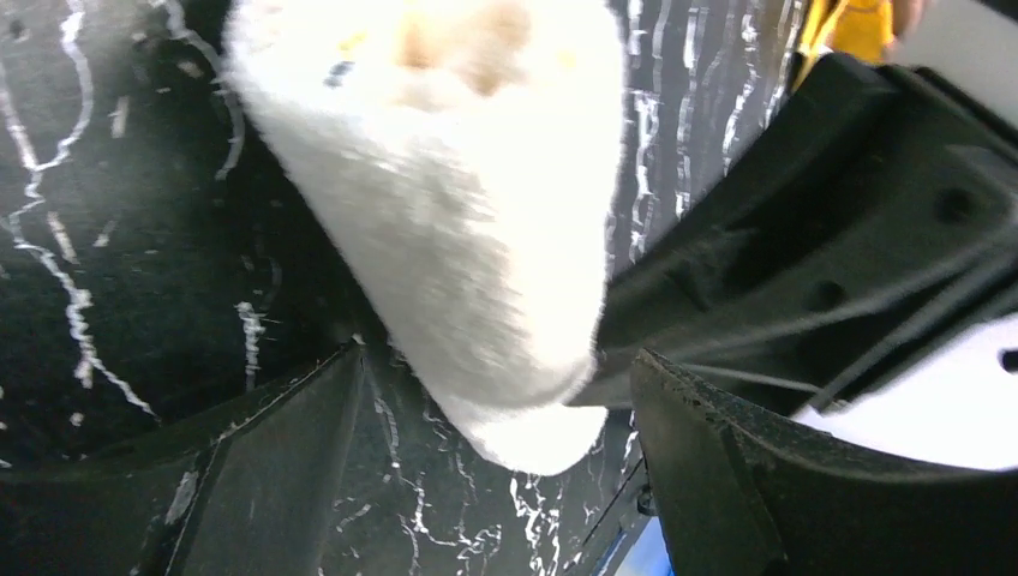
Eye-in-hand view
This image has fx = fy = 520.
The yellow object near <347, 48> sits 3.8 inches from the camera.
